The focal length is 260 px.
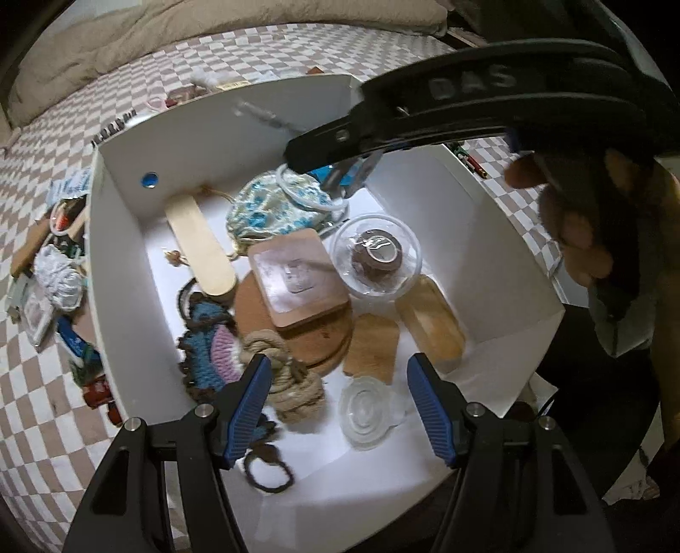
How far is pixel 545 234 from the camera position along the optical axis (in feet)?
1.099

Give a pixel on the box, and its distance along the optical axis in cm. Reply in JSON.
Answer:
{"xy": [128, 263], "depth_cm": 14.8}

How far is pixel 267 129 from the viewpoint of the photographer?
0.218 m

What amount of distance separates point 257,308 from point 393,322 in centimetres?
11.2

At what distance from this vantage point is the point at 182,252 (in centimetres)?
20.9

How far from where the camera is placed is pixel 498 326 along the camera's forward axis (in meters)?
0.196

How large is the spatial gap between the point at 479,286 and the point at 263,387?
0.631ft

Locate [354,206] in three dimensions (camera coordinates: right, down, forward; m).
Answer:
(0.017, -0.084, 0.261)

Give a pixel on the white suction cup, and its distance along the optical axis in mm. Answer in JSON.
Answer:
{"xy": [366, 410], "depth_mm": 179}

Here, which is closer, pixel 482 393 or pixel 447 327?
pixel 482 393

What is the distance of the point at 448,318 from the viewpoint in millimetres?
212

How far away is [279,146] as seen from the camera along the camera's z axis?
0.245 meters

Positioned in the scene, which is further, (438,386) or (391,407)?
(391,407)

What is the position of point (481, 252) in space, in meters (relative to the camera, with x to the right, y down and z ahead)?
(0.118, -0.028, 0.190)

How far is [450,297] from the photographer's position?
0.778 feet

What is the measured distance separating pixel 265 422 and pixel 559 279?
0.604 metres

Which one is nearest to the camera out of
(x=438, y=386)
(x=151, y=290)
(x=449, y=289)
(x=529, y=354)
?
(x=438, y=386)

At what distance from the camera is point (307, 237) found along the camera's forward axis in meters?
0.207

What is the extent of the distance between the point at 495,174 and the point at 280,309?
44.2cm
